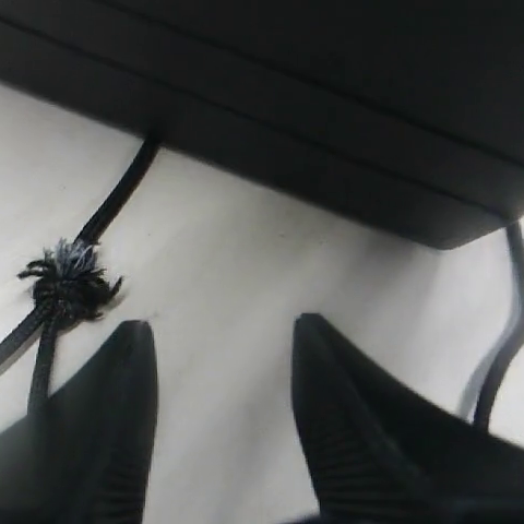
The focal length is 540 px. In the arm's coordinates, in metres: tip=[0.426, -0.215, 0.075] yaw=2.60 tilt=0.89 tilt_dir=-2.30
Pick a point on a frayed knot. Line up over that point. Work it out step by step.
Frayed knot: pixel (71, 282)
Where the gripper would land: (164, 448)
Offset right in the image ~ -0.044 m
Offset up in the image ~ 0.065 m
Image right, in the arm's axes = (cos(yaw), sin(yaw)) = (cos(2.60), sin(2.60)) = (-0.857, 0.516)
Image up, in the arm's axes = (-sin(yaw), cos(yaw)) = (-0.516, -0.857)
Move = offset right * image right + offset up * image up = -0.044 * (-0.857, 0.516) + 0.065 * (-0.516, -0.857) = (0.004, -0.078) m
New position = tip + move = (0.426, -0.215) + (0.004, -0.078) = (0.430, -0.293) m
Length of the move = sqrt(0.004**2 + (-0.078)**2) = 0.078 m
Lined up before the move (within 0.02 m)? 0.078 >= 0.02, so no
